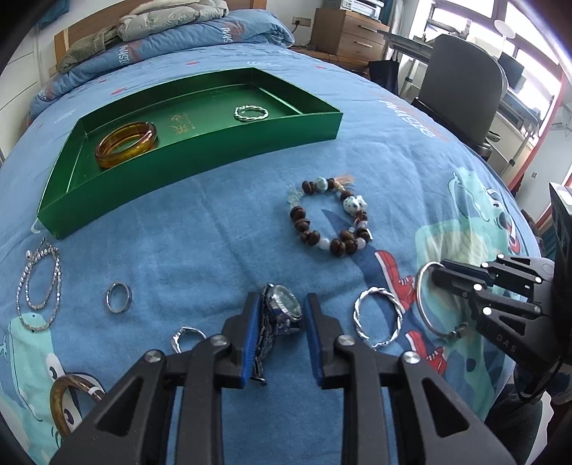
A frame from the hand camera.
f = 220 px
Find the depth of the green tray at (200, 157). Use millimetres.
approx. 154 mm

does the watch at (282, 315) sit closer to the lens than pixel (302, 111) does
yes

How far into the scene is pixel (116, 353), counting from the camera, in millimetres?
approx. 89 mm

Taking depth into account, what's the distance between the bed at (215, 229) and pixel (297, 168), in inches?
approx. 3.5 in

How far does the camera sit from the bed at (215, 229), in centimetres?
approx. 13.8 cm

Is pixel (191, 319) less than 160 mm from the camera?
yes

